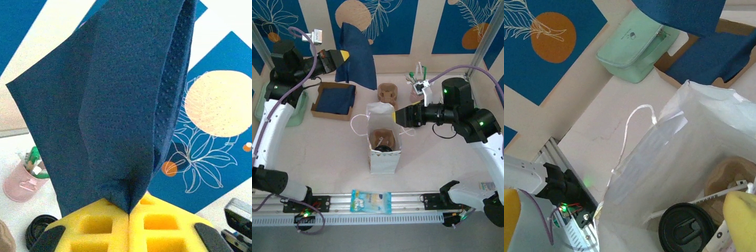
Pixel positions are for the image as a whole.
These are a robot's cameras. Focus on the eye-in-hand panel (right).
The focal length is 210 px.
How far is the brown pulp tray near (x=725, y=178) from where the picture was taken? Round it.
Close to 0.40 meters.
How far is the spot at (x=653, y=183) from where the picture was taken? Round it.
Close to 0.32 meters.
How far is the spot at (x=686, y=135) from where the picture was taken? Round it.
Close to 0.31 meters.
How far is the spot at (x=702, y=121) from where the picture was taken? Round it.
Close to 0.32 meters.
